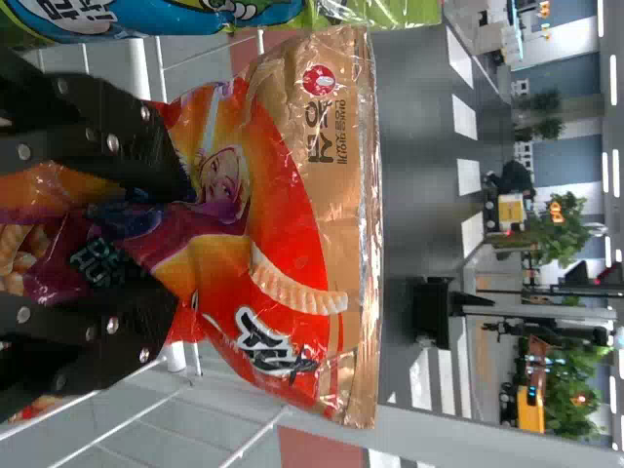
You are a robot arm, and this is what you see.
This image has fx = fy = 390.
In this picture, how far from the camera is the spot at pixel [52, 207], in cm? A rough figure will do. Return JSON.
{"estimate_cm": 14}
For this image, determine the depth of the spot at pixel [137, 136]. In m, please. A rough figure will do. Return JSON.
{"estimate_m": 0.13}
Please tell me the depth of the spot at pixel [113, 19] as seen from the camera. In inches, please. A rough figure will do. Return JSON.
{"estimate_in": 6}
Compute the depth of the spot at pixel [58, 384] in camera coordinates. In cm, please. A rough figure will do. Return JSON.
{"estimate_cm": 11}
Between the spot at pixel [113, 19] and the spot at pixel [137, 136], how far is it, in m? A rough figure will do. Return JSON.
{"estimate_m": 0.07}
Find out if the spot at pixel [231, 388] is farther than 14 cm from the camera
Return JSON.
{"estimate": true}
